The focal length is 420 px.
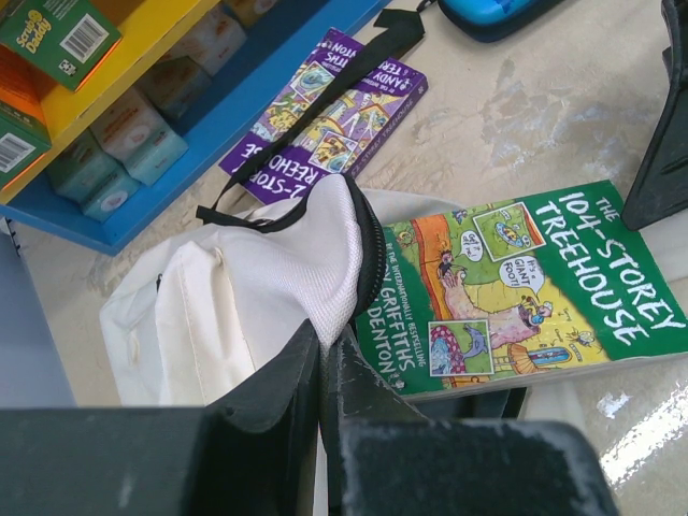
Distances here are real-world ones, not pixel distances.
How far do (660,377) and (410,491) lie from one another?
1.106 feet

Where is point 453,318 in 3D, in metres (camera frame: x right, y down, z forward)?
(0.067, 0.037, 0.274)

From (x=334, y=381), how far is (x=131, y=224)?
1.574ft

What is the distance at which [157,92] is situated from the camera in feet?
1.638

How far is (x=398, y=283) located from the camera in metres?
0.294

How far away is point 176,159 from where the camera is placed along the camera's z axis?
1.616 feet

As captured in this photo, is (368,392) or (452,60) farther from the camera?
(452,60)

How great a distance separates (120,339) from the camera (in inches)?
16.61

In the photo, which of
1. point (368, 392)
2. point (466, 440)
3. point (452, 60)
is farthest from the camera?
point (452, 60)

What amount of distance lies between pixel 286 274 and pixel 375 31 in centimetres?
41.6

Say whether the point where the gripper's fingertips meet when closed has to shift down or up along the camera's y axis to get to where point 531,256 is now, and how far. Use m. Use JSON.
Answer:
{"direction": "up", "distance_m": 0.028}

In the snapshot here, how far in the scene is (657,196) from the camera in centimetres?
23.2

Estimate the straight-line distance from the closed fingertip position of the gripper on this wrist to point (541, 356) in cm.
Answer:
16.4

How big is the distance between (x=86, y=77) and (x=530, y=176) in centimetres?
40.7

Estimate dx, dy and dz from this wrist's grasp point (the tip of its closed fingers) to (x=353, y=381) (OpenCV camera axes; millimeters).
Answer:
(9, 1, -58)

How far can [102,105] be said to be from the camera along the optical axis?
37.2 cm

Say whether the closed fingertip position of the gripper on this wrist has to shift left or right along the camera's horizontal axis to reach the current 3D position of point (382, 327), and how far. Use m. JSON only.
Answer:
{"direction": "right", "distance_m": 0.029}

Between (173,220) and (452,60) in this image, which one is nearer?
(452,60)

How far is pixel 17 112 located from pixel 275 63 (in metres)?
0.261

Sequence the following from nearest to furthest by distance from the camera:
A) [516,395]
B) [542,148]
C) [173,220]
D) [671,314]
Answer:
1. [671,314]
2. [516,395]
3. [542,148]
4. [173,220]

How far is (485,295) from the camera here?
0.277 metres

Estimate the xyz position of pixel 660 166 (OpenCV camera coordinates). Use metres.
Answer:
(0.171, -0.053, 0.228)

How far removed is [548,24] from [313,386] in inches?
17.54

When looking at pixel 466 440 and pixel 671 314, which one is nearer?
pixel 466 440

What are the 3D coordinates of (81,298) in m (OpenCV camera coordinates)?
(-0.324, 0.044, 0.499)

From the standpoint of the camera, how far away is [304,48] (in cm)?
48.2

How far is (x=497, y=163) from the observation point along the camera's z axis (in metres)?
0.374
